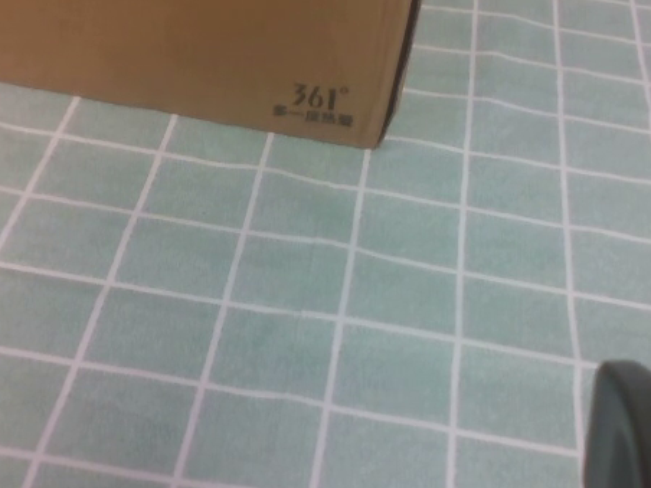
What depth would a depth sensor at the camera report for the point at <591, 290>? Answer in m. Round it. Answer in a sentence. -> The estimated depth of the point at <591, 290> from the camera is 0.39 metres.
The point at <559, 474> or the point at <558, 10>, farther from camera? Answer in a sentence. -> Comparing how far the point at <559, 474> and the point at <558, 10> are from the camera, the farther is the point at <558, 10>.
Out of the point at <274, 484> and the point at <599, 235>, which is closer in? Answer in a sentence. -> Between the point at <599, 235> and the point at <274, 484>, the nearer to the camera turns out to be the point at <274, 484>.
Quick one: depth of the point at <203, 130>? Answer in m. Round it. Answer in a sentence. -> The estimated depth of the point at <203, 130> from the camera is 0.43 metres.
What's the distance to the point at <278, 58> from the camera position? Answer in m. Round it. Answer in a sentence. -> From the lens, the point at <278, 58> is about 0.39 metres away.
